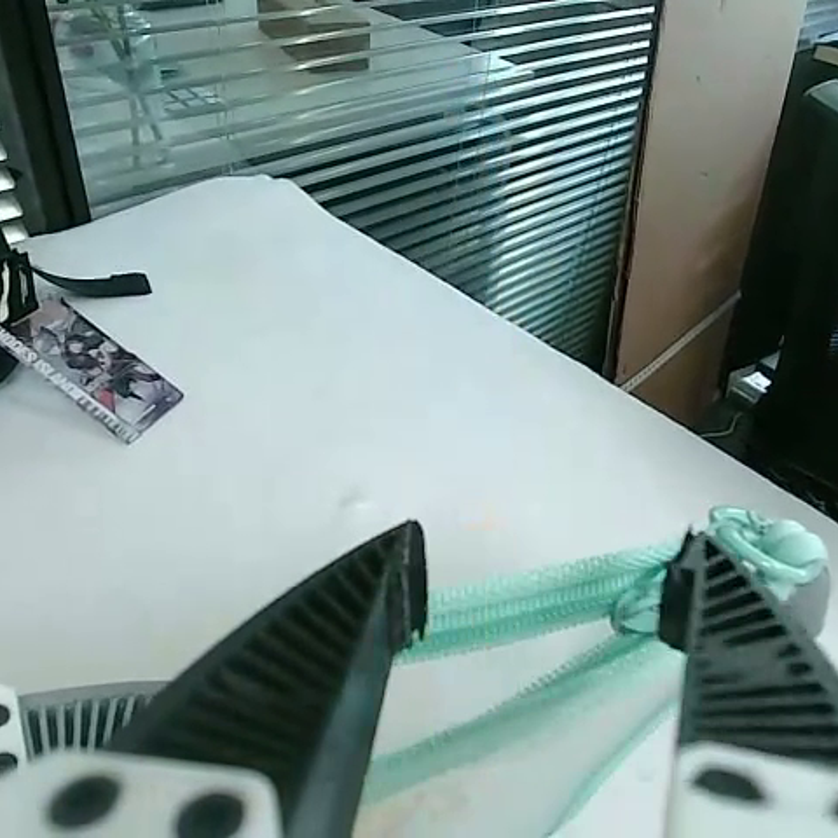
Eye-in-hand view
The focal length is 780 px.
I'm curious how wide the small card is. Answer in millimeters.
Answer:
43 millimetres
Range to the small card? Answer in millimeters.
Answer:
454 millimetres
Give me a length estimate for the small card. Answer in millimeters.
Answer:
93 millimetres
